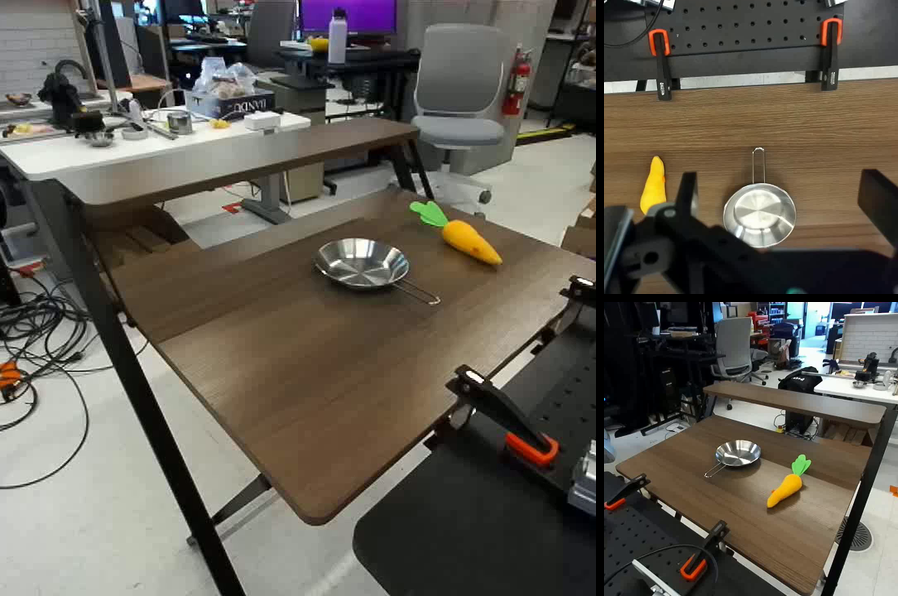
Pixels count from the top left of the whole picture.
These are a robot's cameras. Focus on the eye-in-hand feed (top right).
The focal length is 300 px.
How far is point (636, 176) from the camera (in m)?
0.569
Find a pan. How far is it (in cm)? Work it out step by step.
Location: (760, 214)
Endpoints: (740, 188), (796, 217)
Span in the image = √((796 - 740)² + (217 - 188)²) = 63 px
Real span ≈ 12.0 cm
Distance = focal length × real span / span in the image = 300 × 12.0 / 63 = 57.1 cm
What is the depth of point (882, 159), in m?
0.555
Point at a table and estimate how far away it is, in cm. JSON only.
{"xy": [720, 127], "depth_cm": 53.4}
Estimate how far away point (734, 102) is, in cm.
51.9
